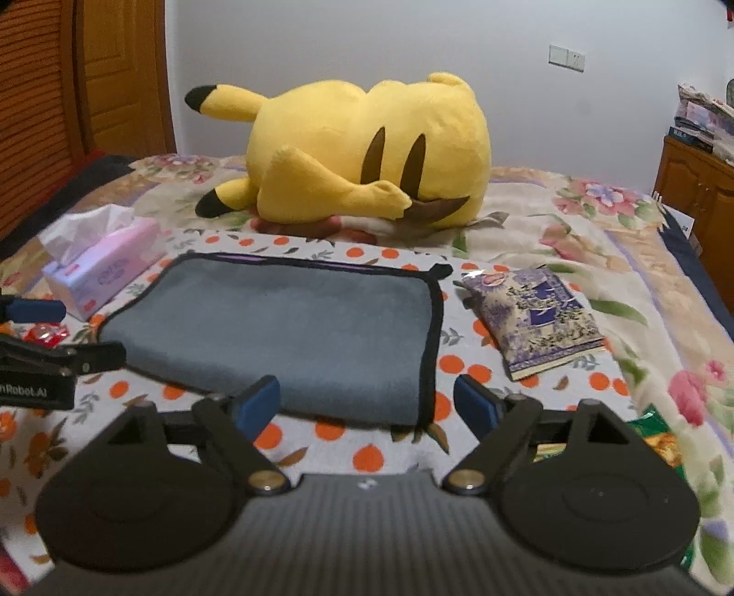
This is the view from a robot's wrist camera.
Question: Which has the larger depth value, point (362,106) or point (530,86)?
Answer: In terms of distance to the camera, between point (362,106) and point (530,86) the larger belongs to point (530,86).

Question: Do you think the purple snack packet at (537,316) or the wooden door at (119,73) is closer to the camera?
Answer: Measured from the camera, the closer of the purple snack packet at (537,316) and the wooden door at (119,73) is the purple snack packet.

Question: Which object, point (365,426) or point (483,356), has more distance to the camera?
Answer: Of point (365,426) and point (483,356), the one with the larger depth is point (483,356).

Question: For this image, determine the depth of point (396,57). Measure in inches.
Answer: From the look of it, point (396,57) is 46.2 inches from the camera.

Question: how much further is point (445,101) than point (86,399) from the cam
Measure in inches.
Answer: Relative to the camera, point (445,101) is deeper than point (86,399) by 7.5 inches.

